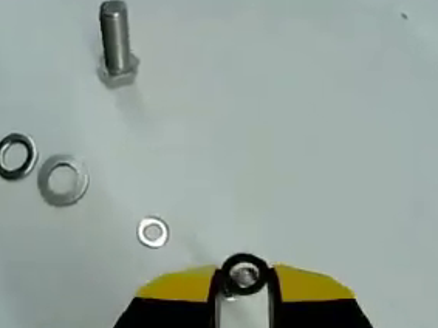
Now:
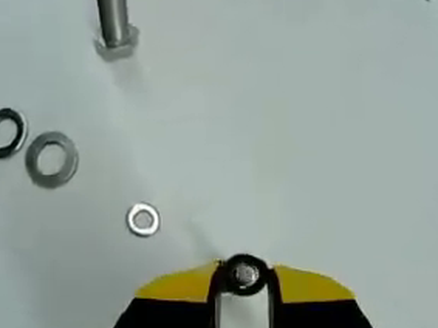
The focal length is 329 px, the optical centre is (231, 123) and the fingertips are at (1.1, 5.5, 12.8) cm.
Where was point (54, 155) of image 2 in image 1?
[65, 176]
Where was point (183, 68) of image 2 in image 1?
[181, 93]
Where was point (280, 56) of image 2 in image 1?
[270, 79]
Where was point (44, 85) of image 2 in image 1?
[48, 110]
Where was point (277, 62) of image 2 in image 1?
[267, 84]
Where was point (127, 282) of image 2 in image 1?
[131, 287]
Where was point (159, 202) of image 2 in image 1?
[166, 216]
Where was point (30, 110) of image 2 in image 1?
[37, 134]
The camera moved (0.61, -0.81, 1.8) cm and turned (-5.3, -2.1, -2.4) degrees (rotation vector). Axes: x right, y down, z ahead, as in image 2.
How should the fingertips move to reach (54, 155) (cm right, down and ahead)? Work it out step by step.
Same point in image 1: (65, 176)
Lens distortion: large, but it mostly cancels out here
Corrected for the turn = (65, 176) rotated by (5.3, 2.1, 2.4) degrees = (80, 138)
Disparity in x = 80 - 54 = 26 px
Pixels from centre = 80 - 231 = -151 px
Depth = (focal length · move right - pixels from centre · move ahead) / disparity = (329 · 0.61 - (-151) · 1.8) / 26 = (200.69 - (-271.8)) / 26 = 472.49 / 26 = 18.2 cm
Right of the camera ≈ -10.9 cm
Down from the camera ≈ 2.0 cm
Offset = (right, down, depth) - fingertips = (-10.9, 2.0, 18.2) - (1.1, 5.5, 12.8) = (-12.0, -3.5, 5.4) cm
Between the fingers? no
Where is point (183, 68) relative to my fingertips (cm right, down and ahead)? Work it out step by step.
Same point in image 1: (181, 93)
Lens distortion: small
Corrected for the turn = (181, 93) rotated by (5.3, 2.1, 2.4) degrees = (195, 60)
Disparity in x = 195 - 183 = 12 px
Pixels from centre = 195 - 231 = -36 px
Depth = (focal length · move right - pixels from centre · move ahead) / disparity = (329 · 0.61 - (-36) · 1.8) / 12 = (200.69 - (-64.8)) / 12 = 265.49 / 12 = 22.1 cm
Right of the camera = (x - centre x) · depth / focal length = (183 - 231) · 22.1 / 329 = -3.2 cm
Down from the camera = (y - centre y) · depth / focal length = (68 - 123) · 22.1 / 329 = -3.7 cm
Offset = (right, down, depth) - fingertips = (-3.2, -3.7, 22.1) - (1.1, 5.5, 12.8) = (-4.3, -9.2, 9.3) cm
Between the fingers? no
